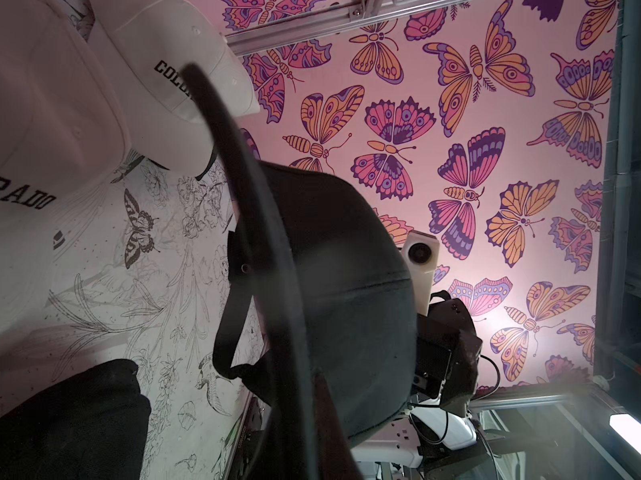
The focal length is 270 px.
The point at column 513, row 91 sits 26 inches from the camera.
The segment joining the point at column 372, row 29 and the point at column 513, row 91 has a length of 14 inches.
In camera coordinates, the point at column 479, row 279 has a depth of 30 inches.
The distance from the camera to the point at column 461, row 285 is 30 inches.
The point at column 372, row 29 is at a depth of 24 inches.
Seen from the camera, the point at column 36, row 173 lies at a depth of 6 inches.
